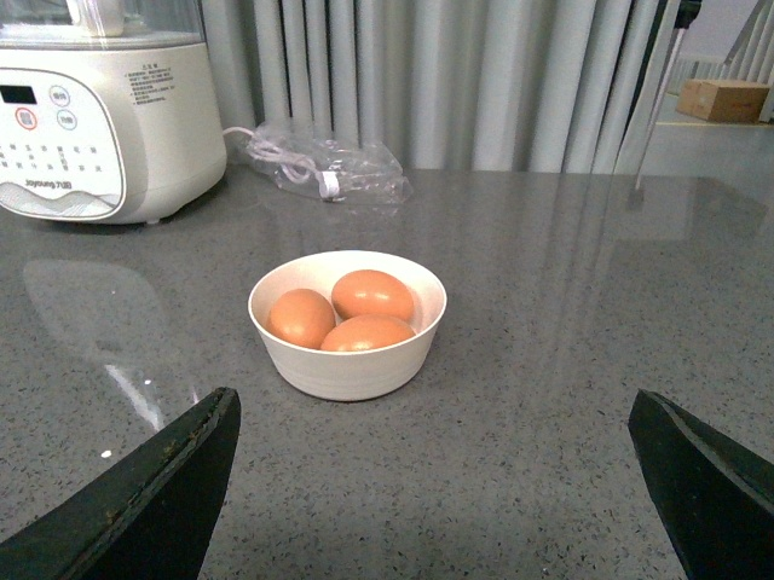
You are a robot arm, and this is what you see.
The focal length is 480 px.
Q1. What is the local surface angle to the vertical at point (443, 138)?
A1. ~3°

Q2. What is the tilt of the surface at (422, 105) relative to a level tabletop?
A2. ~86°

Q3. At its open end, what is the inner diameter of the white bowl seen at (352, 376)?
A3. ~11.2cm

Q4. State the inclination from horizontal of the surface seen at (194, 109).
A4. ~89°

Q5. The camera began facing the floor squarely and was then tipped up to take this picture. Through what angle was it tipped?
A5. ~61°

